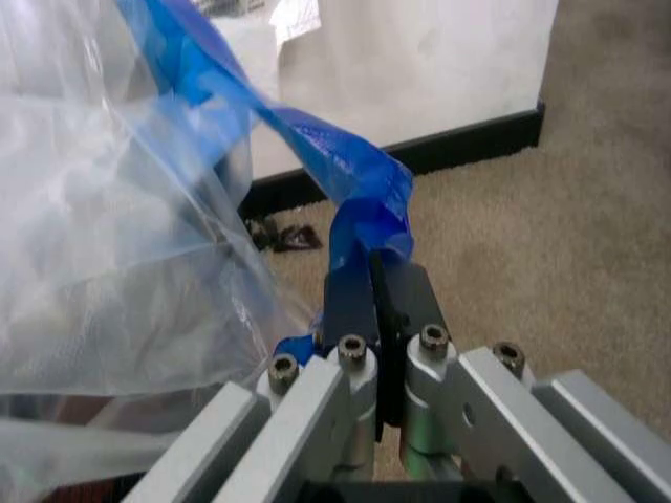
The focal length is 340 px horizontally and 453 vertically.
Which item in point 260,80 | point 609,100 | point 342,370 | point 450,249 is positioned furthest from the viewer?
point 609,100

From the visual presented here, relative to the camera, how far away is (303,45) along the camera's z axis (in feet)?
1.387

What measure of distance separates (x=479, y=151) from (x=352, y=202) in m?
0.463

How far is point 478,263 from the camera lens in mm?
433

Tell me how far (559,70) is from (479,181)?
33.1 centimetres

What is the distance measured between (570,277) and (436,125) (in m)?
0.231

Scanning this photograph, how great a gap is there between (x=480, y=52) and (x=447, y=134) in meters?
0.091

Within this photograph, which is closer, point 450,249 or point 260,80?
point 260,80

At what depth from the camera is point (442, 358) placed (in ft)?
0.288

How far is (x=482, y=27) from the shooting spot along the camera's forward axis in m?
0.444

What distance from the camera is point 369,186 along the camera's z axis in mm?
129

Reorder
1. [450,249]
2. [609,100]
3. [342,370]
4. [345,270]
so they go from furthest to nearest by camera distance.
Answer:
[609,100] → [450,249] → [345,270] → [342,370]

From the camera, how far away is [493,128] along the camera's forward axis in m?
0.510

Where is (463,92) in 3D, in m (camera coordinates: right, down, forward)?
(0.185, -0.172, 0.483)

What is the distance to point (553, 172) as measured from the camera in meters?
0.507

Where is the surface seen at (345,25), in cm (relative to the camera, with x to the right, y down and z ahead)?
(1.5, -21.1, 41.8)

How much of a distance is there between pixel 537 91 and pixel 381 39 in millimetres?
252

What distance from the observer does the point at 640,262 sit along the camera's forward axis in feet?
1.322

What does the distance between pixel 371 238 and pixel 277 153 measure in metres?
0.386

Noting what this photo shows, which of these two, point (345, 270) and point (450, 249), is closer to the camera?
point (345, 270)

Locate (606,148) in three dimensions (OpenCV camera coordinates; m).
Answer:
(0.422, -0.123, 0.523)

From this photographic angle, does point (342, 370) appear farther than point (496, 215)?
No

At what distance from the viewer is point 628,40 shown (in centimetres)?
70.3
